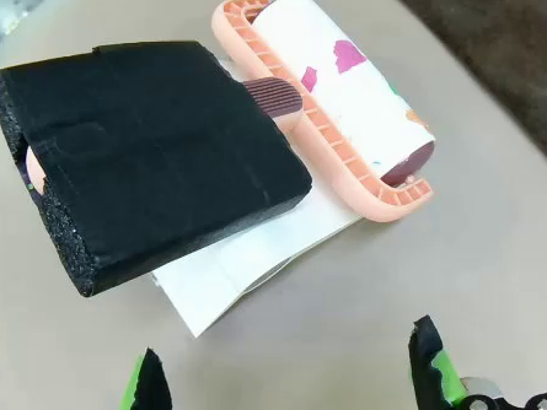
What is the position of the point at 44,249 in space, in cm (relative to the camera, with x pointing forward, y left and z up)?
(25.7, 14.5, -2.9)

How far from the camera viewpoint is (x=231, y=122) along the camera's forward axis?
147mm

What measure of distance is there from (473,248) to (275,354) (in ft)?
0.402

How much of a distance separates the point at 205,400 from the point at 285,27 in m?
0.201

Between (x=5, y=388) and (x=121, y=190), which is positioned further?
(x=5, y=388)

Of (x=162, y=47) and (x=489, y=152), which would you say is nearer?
(x=162, y=47)

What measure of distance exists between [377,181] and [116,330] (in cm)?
17.0

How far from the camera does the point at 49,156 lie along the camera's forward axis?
0.107 meters

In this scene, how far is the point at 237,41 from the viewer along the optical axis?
0.197m

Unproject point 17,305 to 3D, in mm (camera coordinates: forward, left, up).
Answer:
(253, 166, -66)

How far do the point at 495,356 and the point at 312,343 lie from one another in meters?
0.104

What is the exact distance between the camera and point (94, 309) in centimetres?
24.7

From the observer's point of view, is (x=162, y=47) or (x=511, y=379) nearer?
(x=162, y=47)

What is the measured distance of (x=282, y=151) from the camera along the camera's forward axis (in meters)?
0.152

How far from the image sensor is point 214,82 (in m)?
0.154

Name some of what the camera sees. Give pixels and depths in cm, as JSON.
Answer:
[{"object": "lint roller", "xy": [341, 101], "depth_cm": 19.3}]

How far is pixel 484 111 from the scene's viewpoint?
9.50 inches

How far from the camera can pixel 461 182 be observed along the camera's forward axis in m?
0.236
